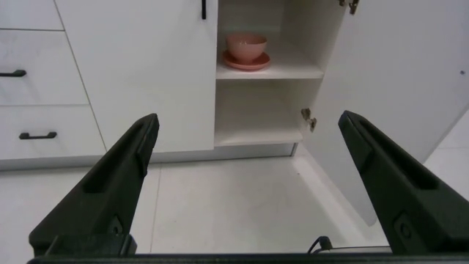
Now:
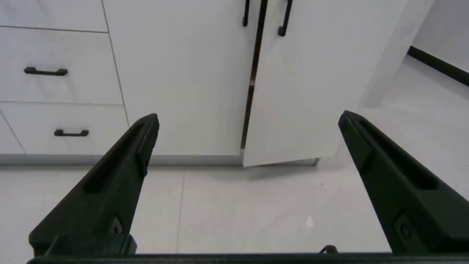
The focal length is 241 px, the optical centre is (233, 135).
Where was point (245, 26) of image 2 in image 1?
[204, 18]
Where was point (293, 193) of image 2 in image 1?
[269, 185]
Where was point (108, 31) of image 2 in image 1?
[63, 29]
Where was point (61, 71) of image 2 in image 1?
[18, 72]
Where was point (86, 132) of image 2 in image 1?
[54, 134]
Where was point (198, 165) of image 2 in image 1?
[174, 162]
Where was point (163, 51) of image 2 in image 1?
[124, 48]
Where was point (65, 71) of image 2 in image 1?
[23, 72]
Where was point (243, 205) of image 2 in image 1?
[219, 199]
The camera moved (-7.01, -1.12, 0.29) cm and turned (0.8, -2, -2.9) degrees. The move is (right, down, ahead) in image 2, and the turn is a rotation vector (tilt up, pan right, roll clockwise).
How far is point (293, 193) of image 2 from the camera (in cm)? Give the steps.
Same point in image 1: (269, 185)
Lens distortion: small
Corrected for the turn = (269, 185) rotated by (-0.8, 2, 2.9) degrees = (275, 191)
Disparity in x = 275 − 293 = -18 px
Pixels from centre = 275 − 233 = 42 px
Depth = (focal length × move right − pixels from centre × move ahead) / disparity = (241 × (-7.01) − 42 × 0.29) / (-18) = (-1689.41 − 12.18) / (-18) = -1701.59 / (-18) = 94.5 cm
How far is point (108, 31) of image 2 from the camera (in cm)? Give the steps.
Same point in image 1: (63, 29)
Lens distortion: small
Corrected for the turn = (63, 29) rotated by (-0.8, 2, 2.9) degrees = (82, 27)
Disparity in x = 82 − 108 = -26 px
Pixels from centre = 82 − 233 = -151 px
Depth = (focal length × move right − pixels from centre × move ahead) / disparity = (241 × (-7.01) − (-151) × 0.29) / (-26) = (-1689.41 − (-43.79)) / (-26) = -1645.62 / (-26) = 63.3 cm
